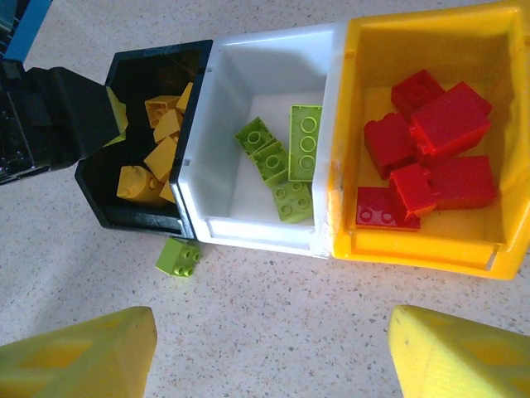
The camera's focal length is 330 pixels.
From the hand's current position, the yellow-orange container located at (x=414, y=249) is to the right.
Right now, the white container located at (x=257, y=233) is 6.9 in from the gripper tips.
The fingertips would draw even with the yellow-orange container located at (x=414, y=249) after a forward move of 4.7 in.
